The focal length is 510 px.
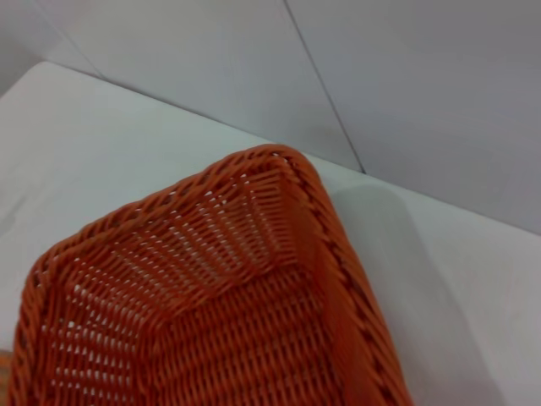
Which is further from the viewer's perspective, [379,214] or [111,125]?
[111,125]

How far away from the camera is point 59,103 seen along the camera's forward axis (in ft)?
2.115

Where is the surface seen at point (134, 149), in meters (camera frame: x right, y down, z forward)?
(-0.146, -0.057, 0.530)

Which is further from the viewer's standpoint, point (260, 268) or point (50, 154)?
point (50, 154)

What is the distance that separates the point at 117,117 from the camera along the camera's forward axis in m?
0.575

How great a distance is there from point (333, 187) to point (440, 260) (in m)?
0.110

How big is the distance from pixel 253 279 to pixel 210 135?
0.532 ft

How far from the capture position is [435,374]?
0.316 meters

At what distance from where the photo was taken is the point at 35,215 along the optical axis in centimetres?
53.7

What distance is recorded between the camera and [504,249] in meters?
0.344

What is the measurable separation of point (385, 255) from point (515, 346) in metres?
0.101

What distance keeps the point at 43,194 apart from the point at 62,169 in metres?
0.034

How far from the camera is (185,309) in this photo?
0.410 m

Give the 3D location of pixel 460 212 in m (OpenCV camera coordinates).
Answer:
(0.132, 0.006, 0.371)

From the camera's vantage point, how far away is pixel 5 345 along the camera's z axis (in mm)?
448

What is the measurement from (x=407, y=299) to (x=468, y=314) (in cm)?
4.0

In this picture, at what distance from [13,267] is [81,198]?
91mm

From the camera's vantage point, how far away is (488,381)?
0.303 meters

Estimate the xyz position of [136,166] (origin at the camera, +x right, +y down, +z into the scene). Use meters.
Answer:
(-0.140, -0.038, 0.513)

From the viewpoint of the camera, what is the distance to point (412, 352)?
328mm

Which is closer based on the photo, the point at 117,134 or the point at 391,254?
the point at 391,254
